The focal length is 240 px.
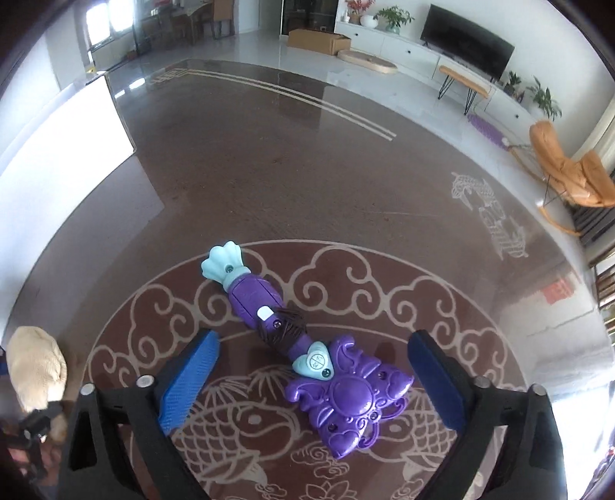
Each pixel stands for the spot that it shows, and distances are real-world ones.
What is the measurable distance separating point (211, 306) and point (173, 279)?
0.04 metres

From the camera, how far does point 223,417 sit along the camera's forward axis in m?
0.11

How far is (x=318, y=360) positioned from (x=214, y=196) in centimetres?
15.2

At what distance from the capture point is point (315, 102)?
0.27m

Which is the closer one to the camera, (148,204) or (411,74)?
(148,204)

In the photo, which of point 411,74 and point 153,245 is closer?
point 153,245

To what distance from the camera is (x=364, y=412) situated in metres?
0.10

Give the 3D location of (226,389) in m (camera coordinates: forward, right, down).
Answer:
(0.124, -0.051, 0.078)

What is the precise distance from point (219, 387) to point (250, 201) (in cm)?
14.0

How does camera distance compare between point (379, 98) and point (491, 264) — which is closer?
point (491, 264)

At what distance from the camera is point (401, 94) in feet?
4.68

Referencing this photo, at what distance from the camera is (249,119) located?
0.772ft

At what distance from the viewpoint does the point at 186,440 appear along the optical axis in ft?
0.34

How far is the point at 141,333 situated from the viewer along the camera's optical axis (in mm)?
129

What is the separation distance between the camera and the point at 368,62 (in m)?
1.56

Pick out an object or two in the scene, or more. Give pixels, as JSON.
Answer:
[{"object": "purple toy wand", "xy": [346, 399]}]

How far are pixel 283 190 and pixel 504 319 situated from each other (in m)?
0.22

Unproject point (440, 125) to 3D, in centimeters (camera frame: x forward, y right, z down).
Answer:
(127.0, 89.1, -93.6)
